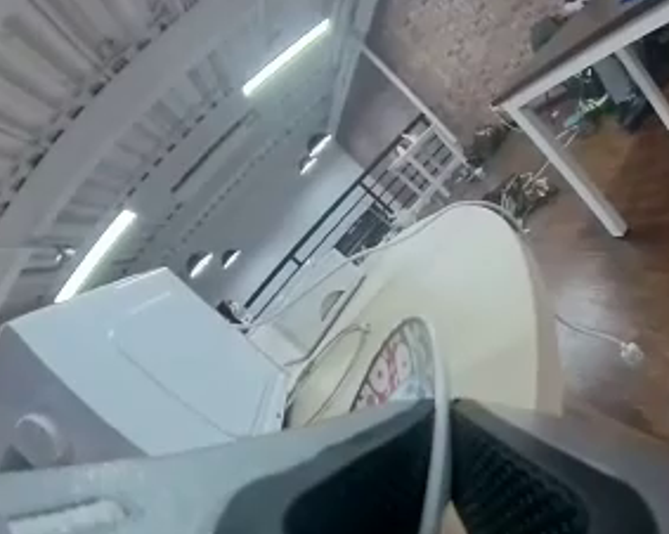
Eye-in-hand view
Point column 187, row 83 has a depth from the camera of 3507mm.
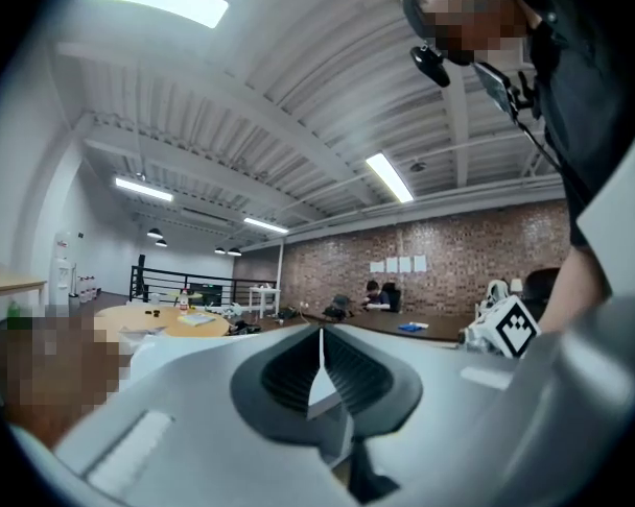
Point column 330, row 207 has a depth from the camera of 3852mm.
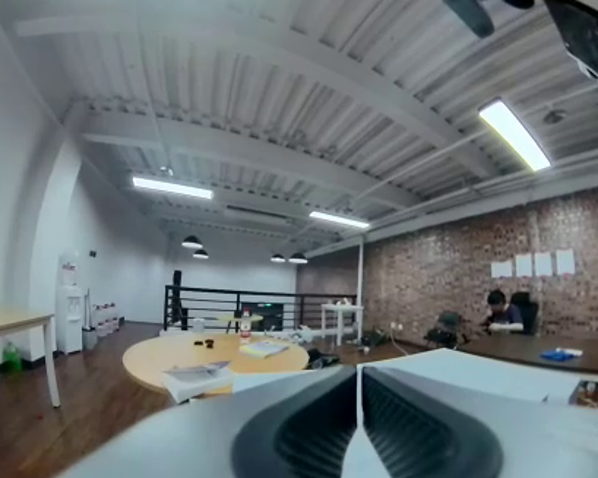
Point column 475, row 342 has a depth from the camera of 1105mm.
